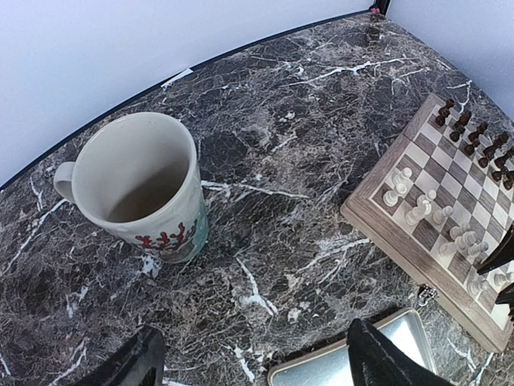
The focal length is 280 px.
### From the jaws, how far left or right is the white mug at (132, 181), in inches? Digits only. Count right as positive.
-4.3

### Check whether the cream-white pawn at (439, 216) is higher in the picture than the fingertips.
yes

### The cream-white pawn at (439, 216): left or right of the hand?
right

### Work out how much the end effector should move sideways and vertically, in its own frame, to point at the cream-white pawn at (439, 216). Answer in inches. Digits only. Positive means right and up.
8.5, -1.8

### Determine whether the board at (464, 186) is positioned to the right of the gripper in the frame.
yes

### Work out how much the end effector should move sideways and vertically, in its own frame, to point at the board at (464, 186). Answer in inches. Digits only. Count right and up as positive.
11.1, -0.9

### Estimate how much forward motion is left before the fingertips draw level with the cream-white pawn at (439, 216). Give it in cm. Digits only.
17.2

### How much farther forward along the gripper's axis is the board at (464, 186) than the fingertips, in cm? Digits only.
21.0

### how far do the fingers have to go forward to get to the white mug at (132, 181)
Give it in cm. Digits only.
15.7

